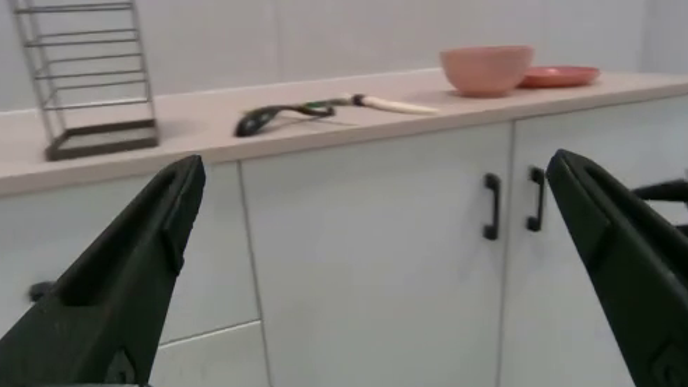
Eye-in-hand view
Could you estimate how far the surface at <581, 280> is from the camera (inches)? Answer: 32
I need to know which of the surface at <195, 21> and the surface at <628, 224> is farther from the camera. Answer: surface at <195, 21>
need distance the surface at <263, 90> to the surface at <515, 151>
(Unit: inches) Answer: 24
The surface at <680, 13> — depth (inches)? Answer: 56
how far is it the surface at <581, 280> to the surface at <195, 21>
(Unit: inches) Answer: 38
Distance of the surface at <297, 190> from the lens (inches)? Answer: 23
Estimate the real-world distance between the surface at <628, 224> and the surface at <680, 13>. (Unit: inches) Answer: 68
Which one's nearer, the surface at <515, 151> or the surface at <263, 90>? Answer: surface at <515, 151>
